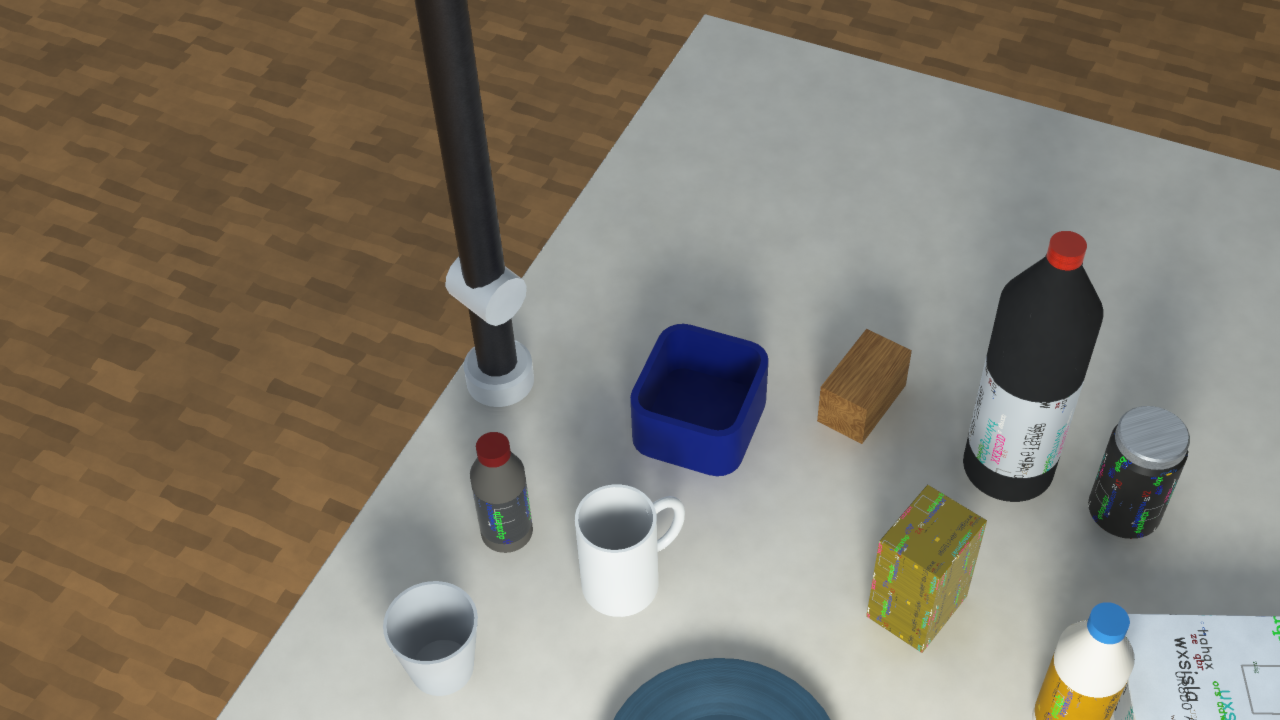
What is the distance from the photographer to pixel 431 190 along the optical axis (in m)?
2.754

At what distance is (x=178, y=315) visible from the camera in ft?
8.467

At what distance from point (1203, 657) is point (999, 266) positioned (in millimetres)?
518

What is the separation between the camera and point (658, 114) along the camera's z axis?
1.848m

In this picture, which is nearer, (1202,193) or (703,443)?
(703,443)

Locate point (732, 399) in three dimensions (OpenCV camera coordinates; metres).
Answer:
(0.094, 0.040, 1.568)

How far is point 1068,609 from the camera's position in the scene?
140.8 centimetres

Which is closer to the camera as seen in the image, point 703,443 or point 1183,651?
point 1183,651

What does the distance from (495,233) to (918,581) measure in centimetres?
48.6

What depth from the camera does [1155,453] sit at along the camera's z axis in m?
1.361

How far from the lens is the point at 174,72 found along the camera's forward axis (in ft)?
9.774

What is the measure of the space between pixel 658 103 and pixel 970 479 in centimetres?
63.2

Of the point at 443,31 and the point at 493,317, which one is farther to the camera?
the point at 493,317

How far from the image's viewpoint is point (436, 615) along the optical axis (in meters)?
1.377

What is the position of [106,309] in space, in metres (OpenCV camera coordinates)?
(-0.894, -0.085, 2.593)

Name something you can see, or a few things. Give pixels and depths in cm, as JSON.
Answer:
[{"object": "bottle", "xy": [500, 495], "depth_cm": 138.9}, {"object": "box", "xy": [925, 567], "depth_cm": 129.3}]

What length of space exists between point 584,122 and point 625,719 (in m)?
1.705

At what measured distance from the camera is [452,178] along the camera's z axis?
1346 mm
